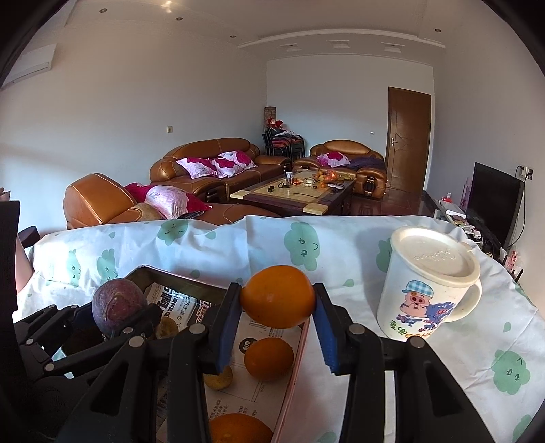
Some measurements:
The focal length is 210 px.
Seen from the camera, does reaching the white lidded mug from its right put the hand between the orange at (278,296) and the white lidded mug?
(A) no
(B) yes
A
Exchanging the orange at (278,296) with the white lidded mug, does the orange at (278,296) travel toward the image's left or right side?
(A) right
(B) left
A
